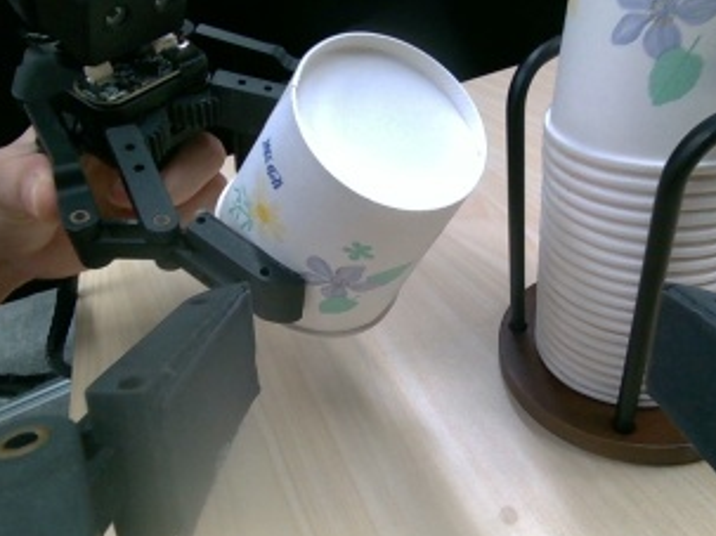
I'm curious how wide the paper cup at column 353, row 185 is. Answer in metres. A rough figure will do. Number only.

0.05

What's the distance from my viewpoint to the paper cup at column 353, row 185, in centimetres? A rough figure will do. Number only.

12

